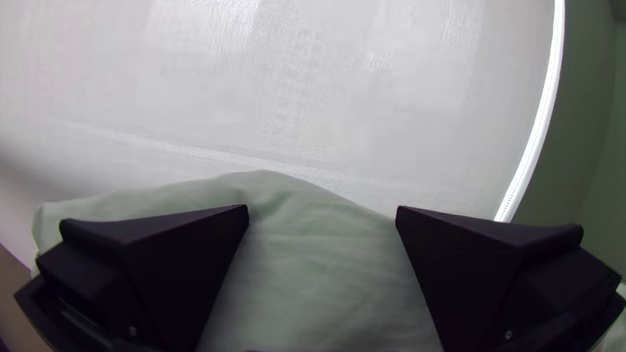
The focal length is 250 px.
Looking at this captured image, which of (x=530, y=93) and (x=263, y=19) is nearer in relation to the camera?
(x=263, y=19)

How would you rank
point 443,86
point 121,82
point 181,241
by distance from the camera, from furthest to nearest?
point 443,86, point 121,82, point 181,241

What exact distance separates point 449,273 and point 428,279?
0.013 meters

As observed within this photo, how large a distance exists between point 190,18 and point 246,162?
17.3cm

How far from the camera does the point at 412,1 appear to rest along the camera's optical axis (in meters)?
0.218

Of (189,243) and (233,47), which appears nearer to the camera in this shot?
(189,243)

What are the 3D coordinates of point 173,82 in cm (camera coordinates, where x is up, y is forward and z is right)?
(9.5, 22.3, -15.1)

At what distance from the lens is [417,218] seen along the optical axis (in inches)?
3.46

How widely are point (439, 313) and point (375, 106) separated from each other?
0.237m

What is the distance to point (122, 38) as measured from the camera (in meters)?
0.183

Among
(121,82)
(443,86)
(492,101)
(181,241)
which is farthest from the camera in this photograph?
(492,101)

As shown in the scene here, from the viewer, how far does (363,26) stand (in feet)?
0.736

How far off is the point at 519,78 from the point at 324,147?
37.6 centimetres

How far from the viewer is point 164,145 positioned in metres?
0.250

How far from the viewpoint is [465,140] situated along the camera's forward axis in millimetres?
321

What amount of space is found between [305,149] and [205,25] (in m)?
0.176

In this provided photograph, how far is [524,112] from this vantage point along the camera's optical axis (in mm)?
336

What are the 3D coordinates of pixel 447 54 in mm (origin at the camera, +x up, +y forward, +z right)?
(152, 257, 172)

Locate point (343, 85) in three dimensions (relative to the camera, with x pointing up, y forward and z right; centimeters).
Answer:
(9.5, 25.0, 3.2)

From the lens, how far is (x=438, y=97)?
0.280 metres

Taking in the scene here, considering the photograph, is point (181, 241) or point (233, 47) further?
point (233, 47)

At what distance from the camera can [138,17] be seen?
179mm

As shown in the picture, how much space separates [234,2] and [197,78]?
8.8 cm
